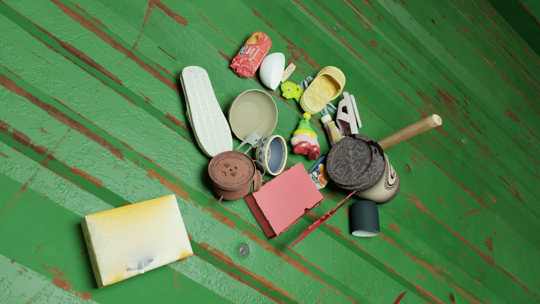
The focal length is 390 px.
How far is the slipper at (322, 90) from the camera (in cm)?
129.2
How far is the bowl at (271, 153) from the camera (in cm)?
109.4
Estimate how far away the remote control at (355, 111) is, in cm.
136.1
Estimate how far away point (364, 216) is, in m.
1.173
